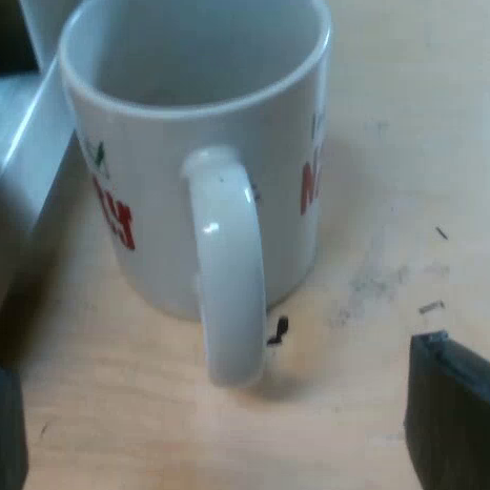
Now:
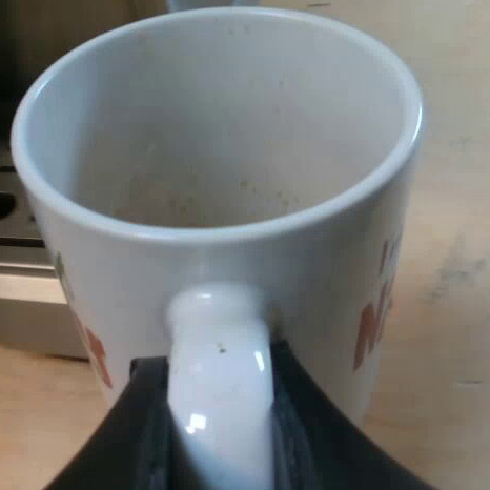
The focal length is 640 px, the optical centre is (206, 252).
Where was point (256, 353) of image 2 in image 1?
moved
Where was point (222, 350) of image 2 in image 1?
moved
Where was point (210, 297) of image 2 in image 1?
moved
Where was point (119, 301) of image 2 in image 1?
moved
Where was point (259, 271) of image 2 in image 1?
moved
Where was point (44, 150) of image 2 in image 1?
moved
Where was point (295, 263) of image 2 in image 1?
moved
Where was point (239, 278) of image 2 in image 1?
moved
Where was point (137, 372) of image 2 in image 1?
on the gripper
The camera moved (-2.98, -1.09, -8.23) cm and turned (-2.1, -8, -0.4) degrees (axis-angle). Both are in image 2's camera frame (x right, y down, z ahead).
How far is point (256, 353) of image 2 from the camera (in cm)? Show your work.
Same point in image 1: it moved, so can't triangulate
Estimated depth ≈ 10.1 cm
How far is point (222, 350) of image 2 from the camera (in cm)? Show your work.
Same point in image 1: it moved, so can't triangulate
Estimated depth ≈ 10.2 cm
